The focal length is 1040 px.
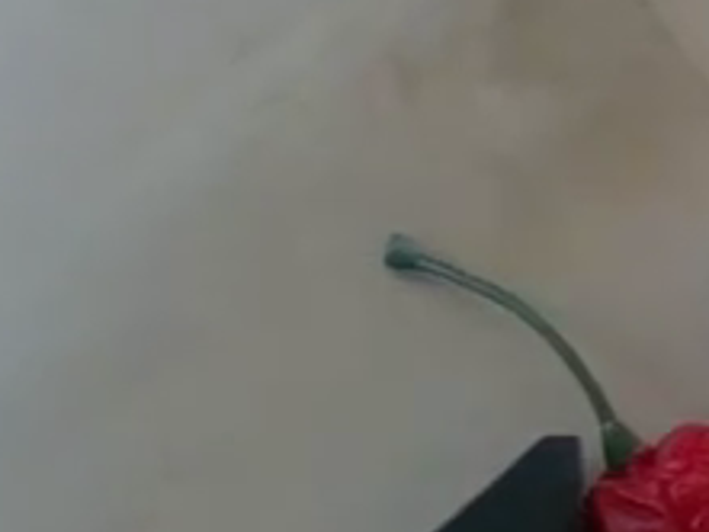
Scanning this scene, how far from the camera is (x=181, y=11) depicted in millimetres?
117

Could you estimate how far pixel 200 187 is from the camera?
0.387ft

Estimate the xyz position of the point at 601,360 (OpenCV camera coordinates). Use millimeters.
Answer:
(27, 10, 111)

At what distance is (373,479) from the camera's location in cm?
11.6

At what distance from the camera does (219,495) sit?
11.9 centimetres

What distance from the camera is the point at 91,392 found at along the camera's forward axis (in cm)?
12.1

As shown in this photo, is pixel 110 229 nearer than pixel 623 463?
No

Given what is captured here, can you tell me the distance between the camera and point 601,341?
0.11 metres

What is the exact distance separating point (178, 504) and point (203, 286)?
2.4cm

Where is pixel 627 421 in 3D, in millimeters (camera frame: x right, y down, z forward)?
(30, 17, 110)

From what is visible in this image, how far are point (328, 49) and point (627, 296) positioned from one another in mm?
41

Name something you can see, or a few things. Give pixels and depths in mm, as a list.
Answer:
- small dark-red cherry (678, 504): 92 mm
- thin green stem (553, 341): 111 mm

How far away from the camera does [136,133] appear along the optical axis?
119 millimetres

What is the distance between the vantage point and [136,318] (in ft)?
0.39

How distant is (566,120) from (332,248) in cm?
2.9
